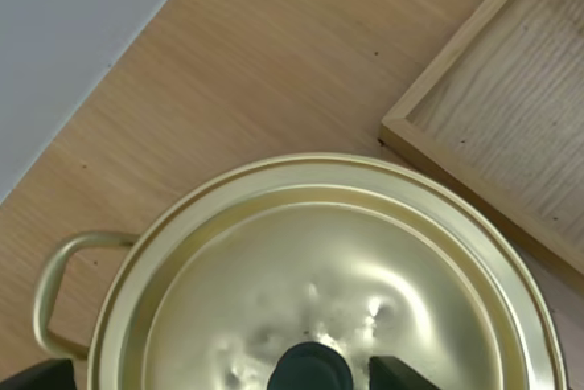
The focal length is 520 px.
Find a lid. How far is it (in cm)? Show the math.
Location: (399, 294)
Edge pixels: (89, 361), (563, 361)
Size in pixels = 563 − 89 = 474 px
Real size ≈ 17.1 cm
Depth = focal length × real size / size in pixels = 520 × 17.1 / 474 = 18.8 cm
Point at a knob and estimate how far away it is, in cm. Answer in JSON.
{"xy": [309, 386], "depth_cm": 15.9}
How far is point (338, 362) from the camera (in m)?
0.17
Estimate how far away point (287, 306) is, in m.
0.19
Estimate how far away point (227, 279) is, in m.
0.20
